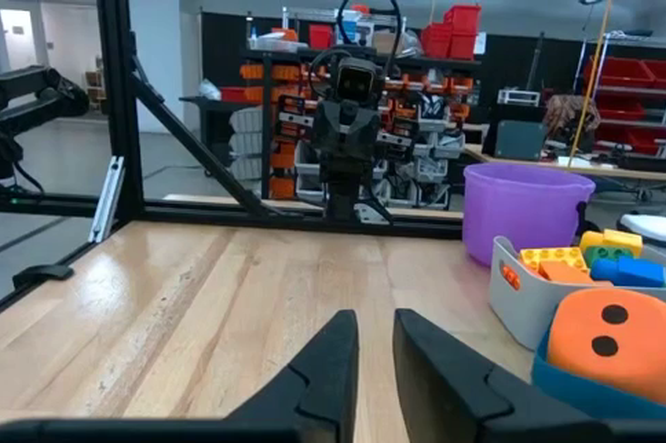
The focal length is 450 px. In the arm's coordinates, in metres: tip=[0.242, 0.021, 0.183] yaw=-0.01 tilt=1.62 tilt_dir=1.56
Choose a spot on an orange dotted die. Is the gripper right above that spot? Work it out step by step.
Orange dotted die: at (617, 329)
Going straight down, the gripper lands: below the picture
Gap right in the picture ≈ 0.201 m
Gap up in the picture ≈ 0.190 m
Picture right, in the arm's axes = (cos(yaw), sin(yaw)) = (cos(-0.01), sin(-0.01)) = (1.000, -0.010)
Picture up, in the arm's axes = (-sin(yaw), cos(yaw)) = (0.010, 1.000)
Move = gap right * picture right + gap up * picture up = 0.201 * (1.000, -0.010) + 0.190 * (0.010, 1.000) = (0.203, 0.188) m
Target = tip + move = (0.242, 0.021) + (0.203, 0.188) = (0.445, 0.209) m
Length of the move = sqrt(0.203^2 + 0.188^2) = 0.277 m
Lined up (within 0.02 m)? 0.277 >= 0.02, so no
